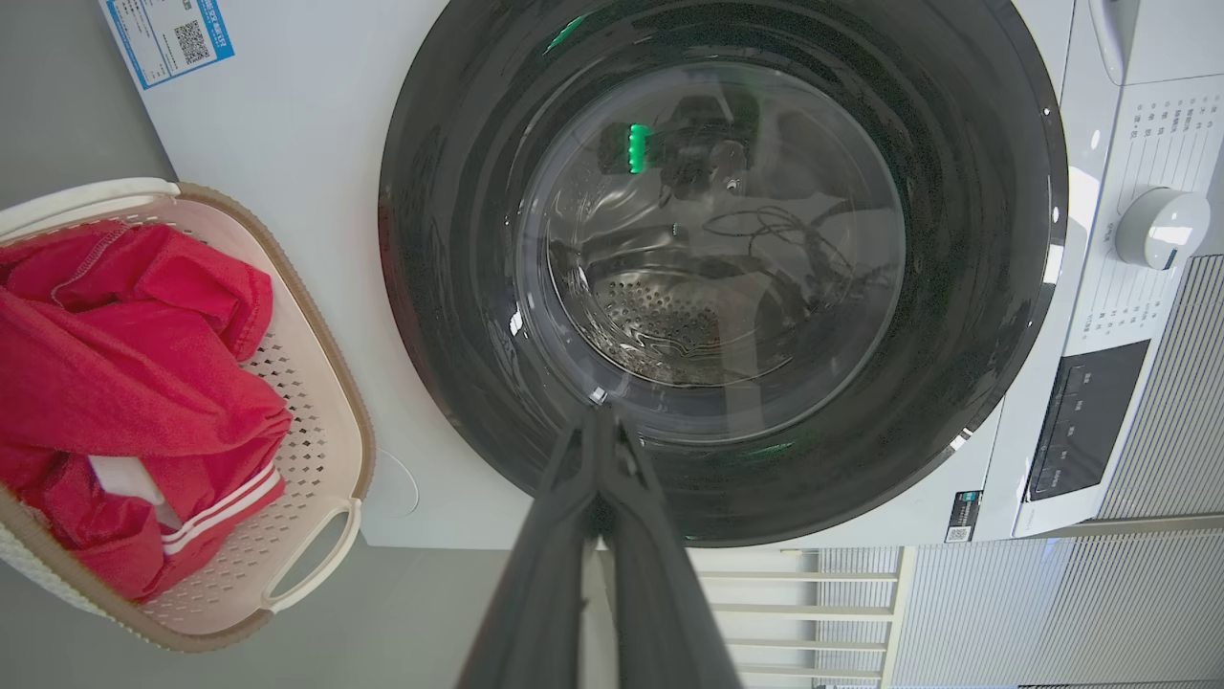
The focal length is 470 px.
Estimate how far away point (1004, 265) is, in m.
0.277
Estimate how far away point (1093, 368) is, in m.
0.334
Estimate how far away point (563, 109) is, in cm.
29.3
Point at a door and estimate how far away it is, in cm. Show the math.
Pixel: (956, 403)
Endpoints: (383, 274), (1058, 274)
Apparent size = 1058 − 383 = 675 px
Real size ≈ 44.2 cm
Depth = focal length × real size ÷ apparent size = 470 × 44.2 ÷ 675 = 30.8 cm
